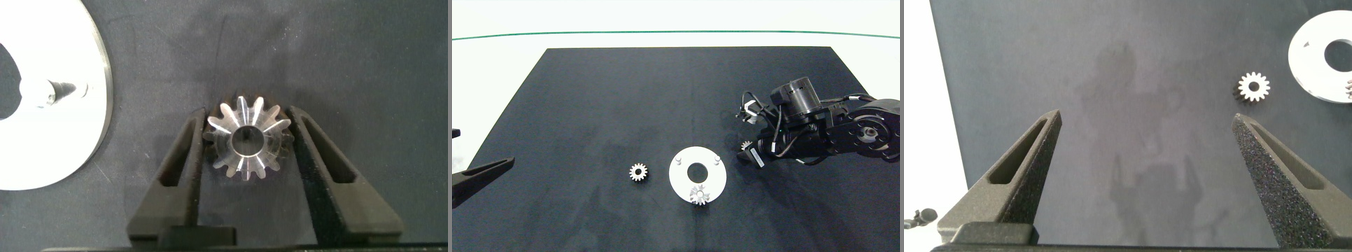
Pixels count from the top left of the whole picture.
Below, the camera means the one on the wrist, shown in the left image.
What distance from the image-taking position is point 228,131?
0.11 metres

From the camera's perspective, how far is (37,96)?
0.09 meters

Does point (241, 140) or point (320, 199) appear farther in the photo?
point (241, 140)

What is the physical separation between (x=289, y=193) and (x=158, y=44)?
0.376 ft

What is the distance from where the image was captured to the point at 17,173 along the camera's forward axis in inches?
5.37

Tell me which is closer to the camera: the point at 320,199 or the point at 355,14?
the point at 320,199

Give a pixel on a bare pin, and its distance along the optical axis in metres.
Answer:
[52,91], 0.093 metres

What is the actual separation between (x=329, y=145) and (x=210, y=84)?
0.07 meters

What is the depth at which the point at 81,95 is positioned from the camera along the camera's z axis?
0.392 ft

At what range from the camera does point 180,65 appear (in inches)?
4.69

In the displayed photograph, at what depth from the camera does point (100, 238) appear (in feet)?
0.52

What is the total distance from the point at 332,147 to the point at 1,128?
172mm

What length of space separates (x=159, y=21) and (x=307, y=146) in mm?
92

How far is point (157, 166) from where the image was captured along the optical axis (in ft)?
0.45

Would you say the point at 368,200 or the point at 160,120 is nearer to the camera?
the point at 368,200

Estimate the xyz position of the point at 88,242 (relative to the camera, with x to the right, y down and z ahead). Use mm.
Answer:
(-97, 82, 159)

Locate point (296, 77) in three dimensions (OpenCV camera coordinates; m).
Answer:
(0.036, -0.025, 0.119)

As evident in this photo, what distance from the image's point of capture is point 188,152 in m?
0.10
